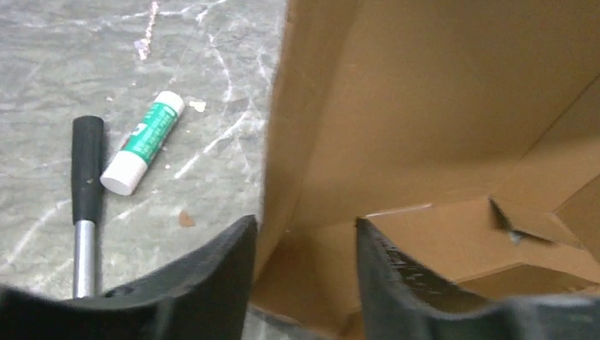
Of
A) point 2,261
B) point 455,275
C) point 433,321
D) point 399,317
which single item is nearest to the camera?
point 433,321

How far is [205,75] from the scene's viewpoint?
31.8 centimetres

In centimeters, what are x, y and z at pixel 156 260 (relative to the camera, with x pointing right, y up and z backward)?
(-8.6, -5.4, -22.4)

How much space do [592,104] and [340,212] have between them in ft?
0.566

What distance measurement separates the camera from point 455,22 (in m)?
0.146

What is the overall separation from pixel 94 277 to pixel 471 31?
226 mm

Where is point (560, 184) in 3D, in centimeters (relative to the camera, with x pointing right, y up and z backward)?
(20.5, -1.1, -27.6)

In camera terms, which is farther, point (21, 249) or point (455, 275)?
point (455, 275)

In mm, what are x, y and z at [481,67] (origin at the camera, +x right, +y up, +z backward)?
(85, 48, -169)

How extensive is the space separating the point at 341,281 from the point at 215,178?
0.113 meters

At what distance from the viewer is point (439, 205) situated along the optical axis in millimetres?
284

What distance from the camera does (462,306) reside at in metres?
0.064

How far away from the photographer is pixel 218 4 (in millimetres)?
378

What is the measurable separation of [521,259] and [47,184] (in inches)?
13.29

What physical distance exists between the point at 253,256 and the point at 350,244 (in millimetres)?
114

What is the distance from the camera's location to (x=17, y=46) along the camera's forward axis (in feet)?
0.962

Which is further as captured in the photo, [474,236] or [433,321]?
[474,236]

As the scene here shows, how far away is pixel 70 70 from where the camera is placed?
291 millimetres

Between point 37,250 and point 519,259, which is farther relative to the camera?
point 519,259

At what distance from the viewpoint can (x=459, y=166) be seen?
24.2 centimetres

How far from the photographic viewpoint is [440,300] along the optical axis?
0.069 m

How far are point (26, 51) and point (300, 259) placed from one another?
0.261 m

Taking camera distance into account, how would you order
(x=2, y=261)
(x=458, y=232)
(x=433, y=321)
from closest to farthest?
(x=433, y=321) → (x=2, y=261) → (x=458, y=232)
